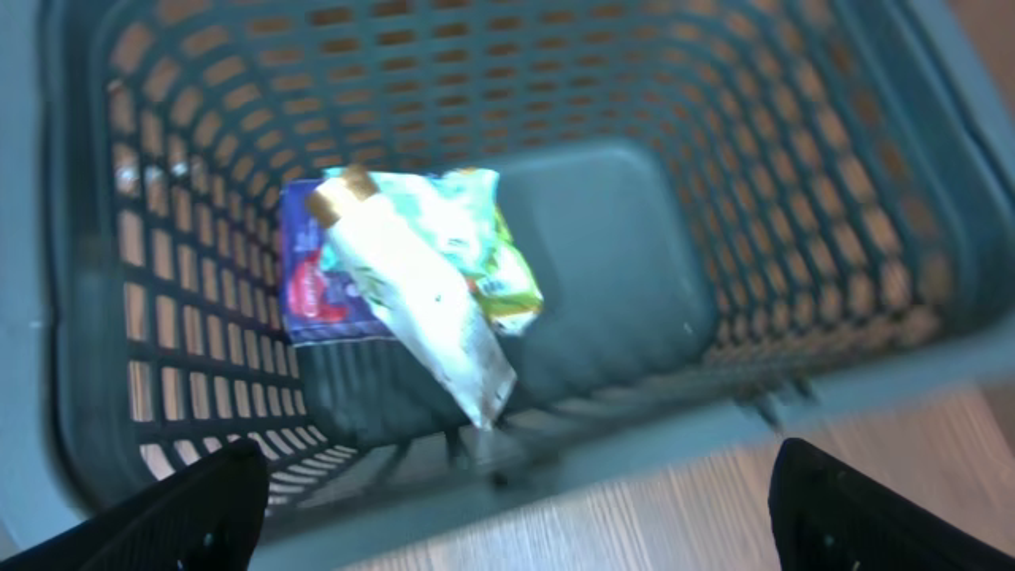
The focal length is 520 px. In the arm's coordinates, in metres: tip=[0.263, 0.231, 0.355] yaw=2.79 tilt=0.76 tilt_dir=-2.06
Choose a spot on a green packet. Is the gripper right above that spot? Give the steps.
Green packet: at (446, 205)
Where the gripper would land: (456, 451)
Error right in the image ≈ -0.013 m
Error up in the image ≈ 0.174 m
Image right, in the arm's axes = (cos(yaw), sin(yaw)) = (cos(2.79), sin(2.79)) = (-0.939, 0.344)
Image up, in the arm's axes = (-sin(yaw), cos(yaw)) = (-0.344, -0.939)
Move = error right × image right + error up × image up = -0.013 × (-0.939, 0.344) + 0.174 × (-0.344, -0.939) = (-0.048, -0.168) m
Target = tip + move = (0.263, 0.231) + (-0.048, -0.168) = (0.215, 0.063) m
Length of the move = √((-0.048)² + (-0.168)²) = 0.175 m
Lined up (within 0.02 m)? 0.175 ≥ 0.02, so no
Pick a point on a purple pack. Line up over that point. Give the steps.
Purple pack: at (325, 310)
Where the gripper would land: (456, 451)
Error right in the image ≈ -0.098 m
Error up in the image ≈ 0.097 m
Image right, in the arm's axes = (cos(yaw), sin(yaw)) = (cos(2.79), sin(2.79)) = (-0.939, 0.344)
Image up, in the arm's axes = (-sin(yaw), cos(yaw)) = (-0.344, -0.939)
Move = error right × image right + error up × image up = -0.098 × (-0.939, 0.344) + 0.097 × (-0.344, -0.939) = (0.059, -0.125) m
Target = tip + move = (0.263, 0.231) + (0.059, -0.125) = (0.322, 0.106) m
Length of the move = √(0.059² + (-0.125)²) = 0.138 m
Already lined up (within 0.02 m)? 0.138 ≥ 0.02, so no
